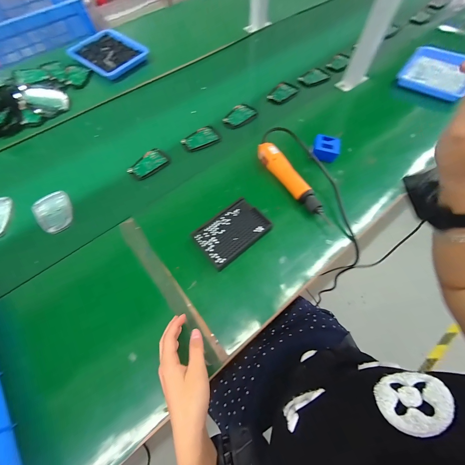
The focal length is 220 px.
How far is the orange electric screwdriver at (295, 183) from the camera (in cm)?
47.5
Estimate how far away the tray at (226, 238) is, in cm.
42.8
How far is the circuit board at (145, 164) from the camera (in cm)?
54.3
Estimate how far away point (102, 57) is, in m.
0.71
